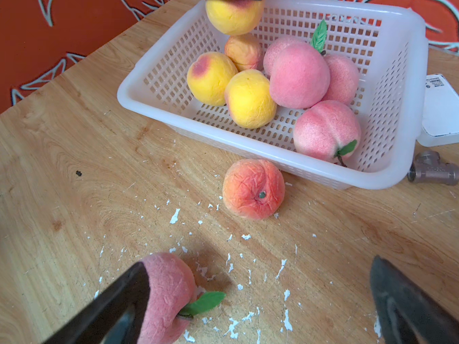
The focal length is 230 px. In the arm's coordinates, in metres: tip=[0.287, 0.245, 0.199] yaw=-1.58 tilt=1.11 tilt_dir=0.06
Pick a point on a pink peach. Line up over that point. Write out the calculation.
Pink peach: at (327, 127)
Spot straight below the gripper: (283, 305)
Offset right in the image ≈ 0.062 m
Offset up in the image ≈ 0.154 m
Image right, in the arm's axes = (cos(yaw), sin(yaw)) = (cos(-1.58), sin(-1.58)) = (-0.009, -1.000)
Image up, in the arm's axes = (-sin(yaw), cos(yaw)) = (1.000, -0.009)
Move = offset right × image right + offset up × image up = 0.062 × (-0.009, -1.000) + 0.154 × (1.000, -0.009) = (0.153, -0.063) m
Goal = tip + move = (0.287, 0.245) + (0.153, -0.063) = (0.440, 0.182) m
Length of the move = √(0.153² + (-0.063)²) = 0.165 m
Lined up to begin with (within 0.02 m)? 0.165 ≥ 0.02, so no
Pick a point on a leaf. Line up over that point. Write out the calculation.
Leaf: at (209, 299)
Spot straight below the gripper: (283, 305)
Offset right in the image ≈ -0.072 m
Offset up in the image ≈ 0.003 m
Image right, in the arm's axes = (cos(yaw), sin(yaw)) = (cos(-1.58), sin(-1.58)) = (-0.009, -1.000)
Image up, in the arm's axes = (-sin(yaw), cos(yaw)) = (1.000, -0.009)
Move = offset right × image right + offset up × image up = -0.072 × (-0.009, -1.000) + 0.003 × (1.000, -0.009) = (0.004, 0.072) m
Goal = tip + move = (0.287, 0.245) + (0.004, 0.072) = (0.291, 0.317) m
Length of the move = √(0.004² + 0.072²) = 0.072 m
Lined up to begin with (within 0.02 m)? 0.072 ≥ 0.02, so no
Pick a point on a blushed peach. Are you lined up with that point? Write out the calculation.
Blushed peach: at (254, 184)
Spot straight below the gripper: (283, 305)
Offset right in the image ≈ -0.023 m
Offset up in the image ≈ 0.098 m
Image right, in the arm's axes = (cos(yaw), sin(yaw)) = (cos(-1.58), sin(-1.58)) = (-0.009, -1.000)
Image up, in the arm's axes = (-sin(yaw), cos(yaw)) = (1.000, -0.009)
Move = offset right × image right + offset up × image up = -0.023 × (-0.009, -1.000) + 0.098 × (1.000, -0.009) = (0.098, 0.022) m
Goal = tip + move = (0.287, 0.245) + (0.098, 0.022) = (0.385, 0.267) m
Length of the move = √(0.098² + 0.022²) = 0.100 m
Lined up (within 0.02 m)? 0.100 ≥ 0.02, so no
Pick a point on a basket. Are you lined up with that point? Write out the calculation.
Basket: at (375, 33)
Spot straight below the gripper: (283, 305)
Offset right in the image ≈ 0.155 m
Offset up in the image ≈ 0.307 m
Image right, in the arm's axes = (cos(yaw), sin(yaw)) = (cos(-1.58), sin(-1.58)) = (-0.009, -1.000)
Image up, in the arm's axes = (-sin(yaw), cos(yaw)) = (1.000, -0.009)
Move = offset right × image right + offset up × image up = 0.155 × (-0.009, -1.000) + 0.307 × (1.000, -0.009) = (0.306, -0.158) m
Goal = tip + move = (0.287, 0.245) + (0.306, -0.158) = (0.593, 0.087) m
Length of the move = √(0.306² + (-0.158)²) = 0.344 m
Lined up (within 0.02 m)? 0.344 ≥ 0.02, so no
